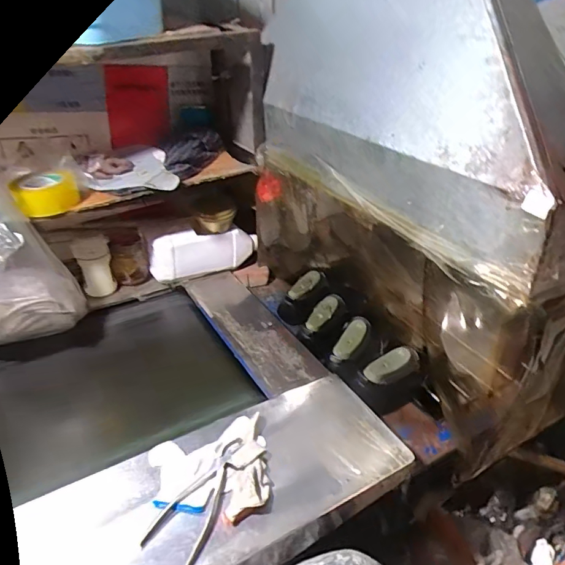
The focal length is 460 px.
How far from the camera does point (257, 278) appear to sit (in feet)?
4.155

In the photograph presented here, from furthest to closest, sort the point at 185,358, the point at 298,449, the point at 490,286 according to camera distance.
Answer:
the point at 185,358 > the point at 298,449 > the point at 490,286

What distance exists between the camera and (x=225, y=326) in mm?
1022

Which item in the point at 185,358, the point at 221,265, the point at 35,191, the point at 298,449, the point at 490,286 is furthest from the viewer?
the point at 221,265

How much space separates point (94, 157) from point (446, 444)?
924 mm

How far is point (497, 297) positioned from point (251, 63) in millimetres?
792

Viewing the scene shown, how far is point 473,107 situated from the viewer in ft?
2.050

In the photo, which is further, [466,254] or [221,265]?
[221,265]

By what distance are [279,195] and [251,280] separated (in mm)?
268

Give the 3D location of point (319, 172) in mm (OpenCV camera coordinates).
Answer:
(77, -230, 957)

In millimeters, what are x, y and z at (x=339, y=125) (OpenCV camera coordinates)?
(107, -295, 863)

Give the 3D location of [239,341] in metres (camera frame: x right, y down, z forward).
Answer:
(-0.091, 0.124, 0.990)

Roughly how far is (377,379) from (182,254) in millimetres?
562

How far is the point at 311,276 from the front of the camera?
3.791 feet

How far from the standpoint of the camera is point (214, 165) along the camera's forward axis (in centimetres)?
108.8

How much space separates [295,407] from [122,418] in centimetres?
45.6

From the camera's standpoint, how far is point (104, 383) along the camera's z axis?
1.016 metres

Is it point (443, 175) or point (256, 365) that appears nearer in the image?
point (443, 175)

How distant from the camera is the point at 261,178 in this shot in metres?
1.114

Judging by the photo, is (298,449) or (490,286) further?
(298,449)

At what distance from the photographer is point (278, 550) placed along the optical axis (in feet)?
2.110

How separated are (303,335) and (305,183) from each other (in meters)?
0.324

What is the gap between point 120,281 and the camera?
1.170 meters
